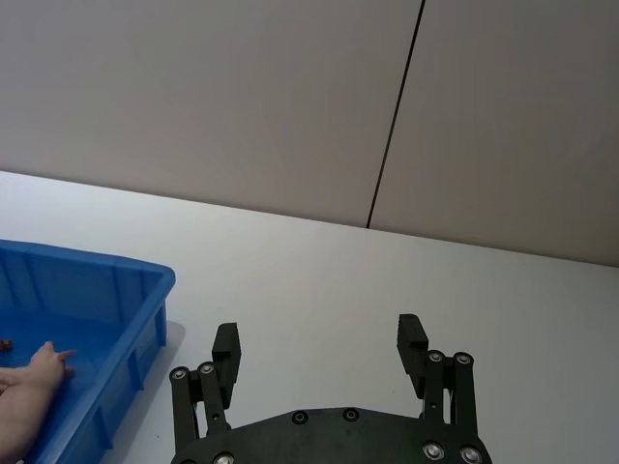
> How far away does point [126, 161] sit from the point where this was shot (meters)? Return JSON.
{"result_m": 0.562}
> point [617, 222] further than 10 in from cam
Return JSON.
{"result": true}
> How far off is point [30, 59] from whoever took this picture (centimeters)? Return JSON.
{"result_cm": 50.0}
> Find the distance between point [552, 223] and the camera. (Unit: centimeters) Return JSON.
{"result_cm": 56.1}
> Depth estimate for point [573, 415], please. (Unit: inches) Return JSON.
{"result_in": 13.4}
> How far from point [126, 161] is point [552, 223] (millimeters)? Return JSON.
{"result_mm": 639}
